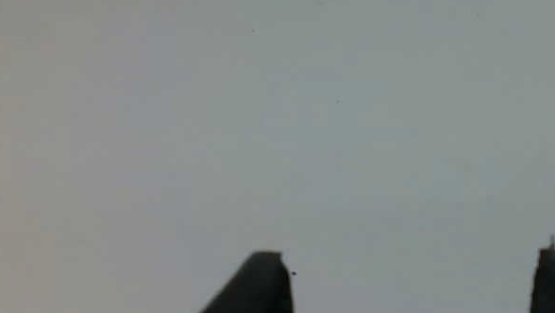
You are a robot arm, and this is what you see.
Query: Looking at this photo, what's the depth of pixel (75, 139)? Use millimetres.
Result: 352
Query: From where this photo was taken, how far away is pixel (356, 11)? Use millimetres.
Result: 375
Query: Which would the camera see as farther away: pixel (506, 185) or pixel (521, 51)?
Result: pixel (521, 51)
Query: closest to cam between pixel (234, 309) and pixel (191, 134)?
Result: pixel (234, 309)
Query: What distance is pixel (89, 110) from the camera at? Use millimetres.
Result: 363
